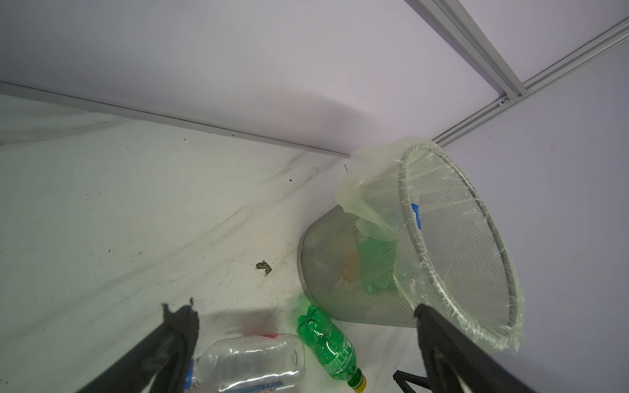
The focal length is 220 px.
Pixel 167,42 is at a depth of 31.8 centimetres.
Pixel 152,315 is at a depth of 30.7 centimetres.
Pixel 250,267 is at a depth of 40.5 centimetres.
Pixel 178,156 is at a depth of 41.0 centimetres.
Pixel 367,140 is at a depth of 69.2 centimetres.
Pixel 449,130 is at a depth of 73.9 centimetres.
Pixel 475,362 sits 6.5 centimetres from the camera.
Between pixel 178,156 and pixel 250,267, the distance is 23.4 centimetres.
